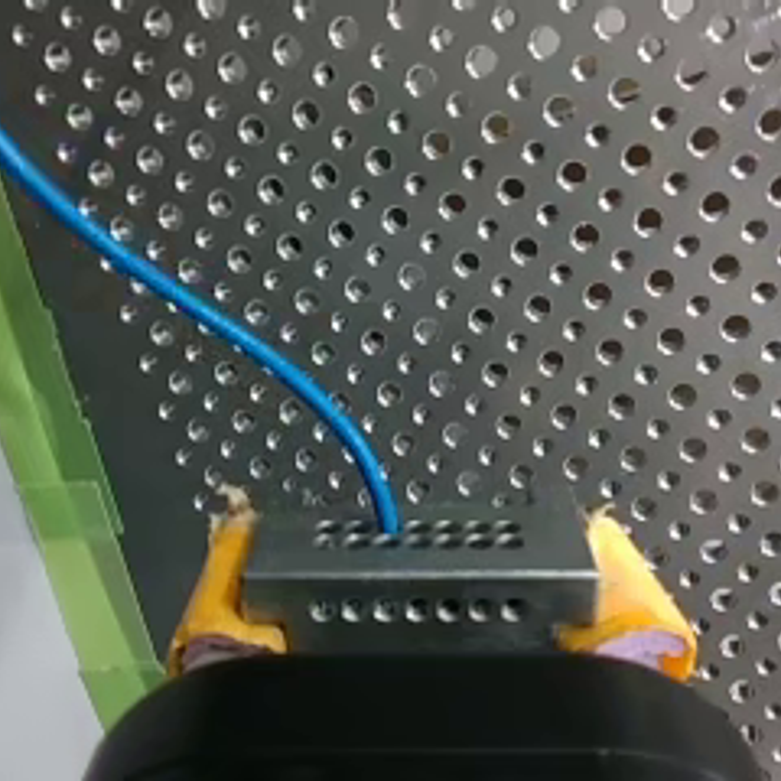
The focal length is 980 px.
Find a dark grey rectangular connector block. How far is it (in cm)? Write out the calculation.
Location: (466, 584)
Opposite edges: (244, 589), (592, 570)
Span in pixels = sqrt((592 - 244)^2 + (589 - 570)^2) = 349 px
True span: about 3.9 cm
Distance = focal length * true span / span in pixels = 980 * 3.9 / 349 = 11.0 cm
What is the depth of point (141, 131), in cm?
33.9
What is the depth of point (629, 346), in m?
0.329
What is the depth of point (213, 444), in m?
0.381
